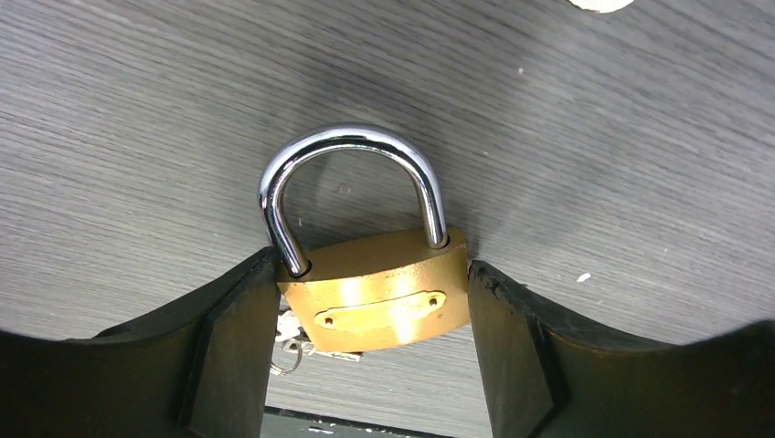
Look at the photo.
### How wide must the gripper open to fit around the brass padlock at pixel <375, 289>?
Roughly 5 cm

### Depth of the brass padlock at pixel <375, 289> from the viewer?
Roughly 13 cm

